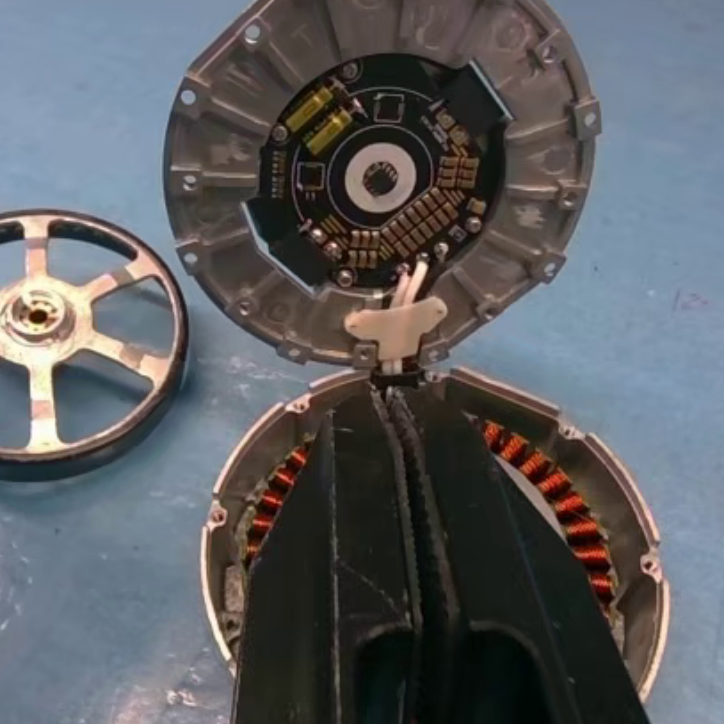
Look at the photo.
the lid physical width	0.092 metres
